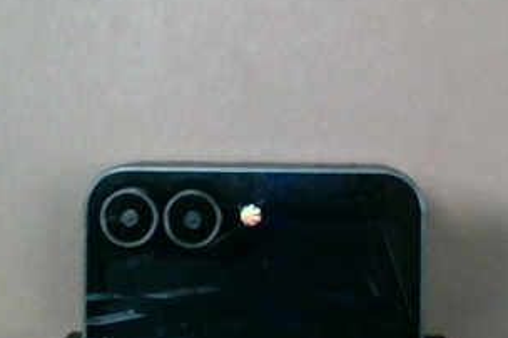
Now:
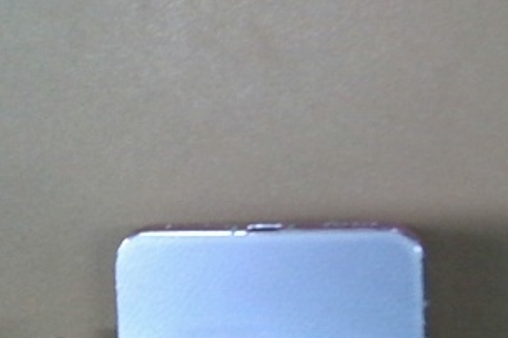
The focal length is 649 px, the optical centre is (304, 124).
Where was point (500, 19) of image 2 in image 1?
[502, 65]
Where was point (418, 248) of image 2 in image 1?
moved
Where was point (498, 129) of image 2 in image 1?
[493, 183]
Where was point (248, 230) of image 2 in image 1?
moved
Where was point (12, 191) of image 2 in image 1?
out of view
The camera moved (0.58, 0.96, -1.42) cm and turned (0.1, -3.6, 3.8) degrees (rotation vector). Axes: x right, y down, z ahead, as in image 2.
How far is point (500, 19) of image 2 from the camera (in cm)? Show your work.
Same point in image 1: (502, 65)
Lens distortion: small
With the camera's turn undone = (502, 65) rotated by (-0.1, 3.6, -3.8) degrees = (543, 50)
Shift in x = 543 - 500 = 43 px
Pixels from centre = 543 - 304 = 239 px
Depth = (focal length · move right - pixels from centre · move ahead) / shift = (649 · 0.58 - 239 · (-1.42)) / 43 = (376.42 - (-339.38)) / 43 = 715.8 / 43 = 16.6 cm
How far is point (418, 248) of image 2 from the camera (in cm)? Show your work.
Same point in image 1: it moved, so can't triangulate
Depth by eye ≈ 14.7 cm
